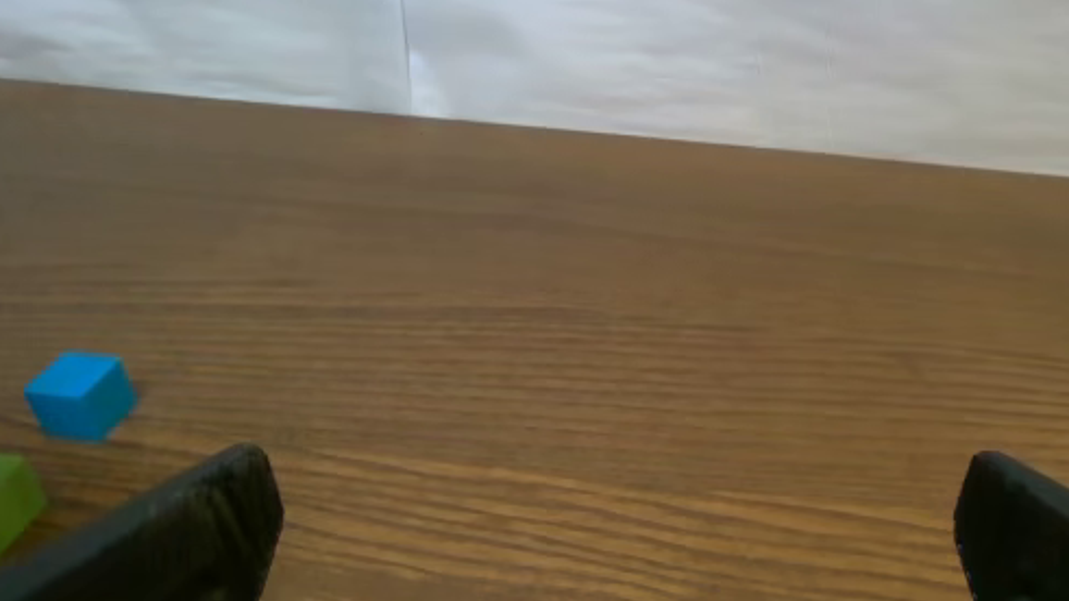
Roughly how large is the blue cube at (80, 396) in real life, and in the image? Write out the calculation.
Physical size ~ 3.8 cm
Opposite edges: (80, 353), (80, 440)
Size in the image = 440 - 353 = 87 px
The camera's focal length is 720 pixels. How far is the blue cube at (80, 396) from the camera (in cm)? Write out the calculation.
Distance = focal length * physical size / size in the image = 720 * 3.8 / 87 = 31.4 cm
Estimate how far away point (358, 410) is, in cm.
33.7
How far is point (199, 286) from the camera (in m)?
0.411
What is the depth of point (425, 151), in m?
0.579
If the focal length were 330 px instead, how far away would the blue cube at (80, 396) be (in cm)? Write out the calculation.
Distance = focal length * physical size / size in the image = 330 * 3.8 / 87 = 14.4 cm
